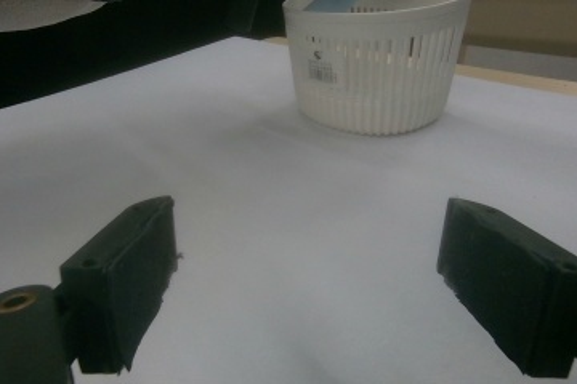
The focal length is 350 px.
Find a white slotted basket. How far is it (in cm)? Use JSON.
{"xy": [374, 53], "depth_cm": 26.7}
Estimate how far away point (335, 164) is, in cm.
28.2
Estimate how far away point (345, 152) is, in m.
0.29
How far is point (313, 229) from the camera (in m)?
0.22
